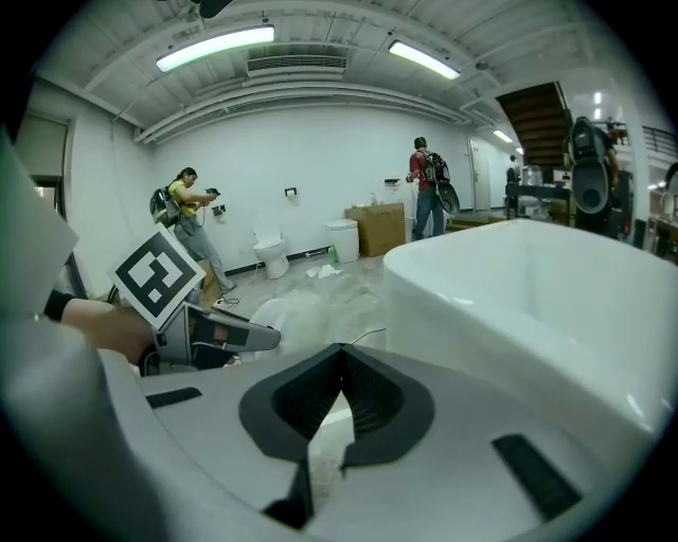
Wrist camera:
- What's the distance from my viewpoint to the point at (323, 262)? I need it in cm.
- around 213.4 centimeters
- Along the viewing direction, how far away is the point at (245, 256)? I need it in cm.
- around 231.4 centimeters
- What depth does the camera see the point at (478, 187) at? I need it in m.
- around 3.082 meters
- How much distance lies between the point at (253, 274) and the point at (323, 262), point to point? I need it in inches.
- around 40.9 inches
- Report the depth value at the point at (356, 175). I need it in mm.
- around 2386 millimeters
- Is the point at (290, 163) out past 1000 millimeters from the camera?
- yes
